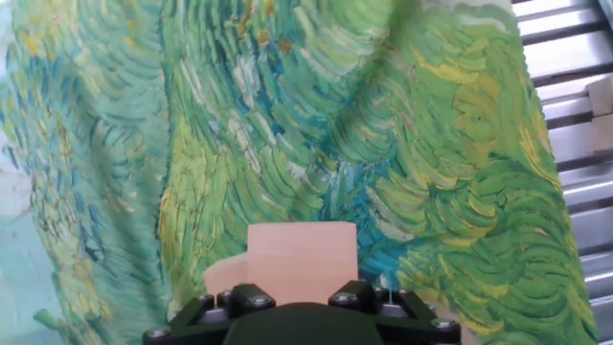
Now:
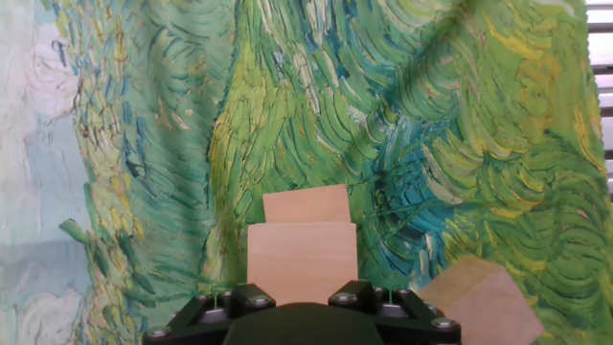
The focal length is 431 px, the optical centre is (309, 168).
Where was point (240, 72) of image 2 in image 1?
[179, 146]
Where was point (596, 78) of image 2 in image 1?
[537, 91]
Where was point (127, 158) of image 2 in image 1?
[86, 245]
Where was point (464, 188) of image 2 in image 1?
[413, 223]
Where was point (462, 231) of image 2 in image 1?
[415, 267]
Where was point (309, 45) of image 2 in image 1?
[242, 109]
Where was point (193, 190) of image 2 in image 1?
[148, 268]
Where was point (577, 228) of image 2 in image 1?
[537, 247]
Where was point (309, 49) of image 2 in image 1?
[242, 112]
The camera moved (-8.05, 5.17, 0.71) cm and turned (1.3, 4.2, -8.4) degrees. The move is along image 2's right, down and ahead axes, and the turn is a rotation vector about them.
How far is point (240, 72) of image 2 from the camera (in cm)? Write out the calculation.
Match in image 1: (179, 146)
Lens distortion: small
With the camera's turn undone = (179, 146) rotated by (-1.3, -4.2, 8.4) degrees = (148, 134)
Parallax in x = 148 - 240 = -92 px
Pixels from centre = 148 - 309 = -161 px
Depth = (focal length * move right - pixels from centre * move ahead) / parallax = (431 * (-8.05) - (-161) * 0.71) / (-92) = (-3469.55 - (-114.31)) / (-92) = -3355.24 / (-92) = 36.5 cm
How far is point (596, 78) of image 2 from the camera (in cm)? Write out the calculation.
Match in image 1: (537, 91)
Lens distortion: small
With the camera's turn undone = (537, 91) rotated by (-1.3, -4.2, 8.4) degrees = (505, 134)
Parallax in x = 505 - 596 = -91 px
Pixels from centre = 505 - 309 = 196 px
Depth = (focal length * move right - pixels from centre * move ahead) / parallax = (431 * (-8.05) - 196 * 0.71) / (-91) = (-3469.55 - 139.16) / (-91) = -3608.71 / (-91) = 39.7 cm
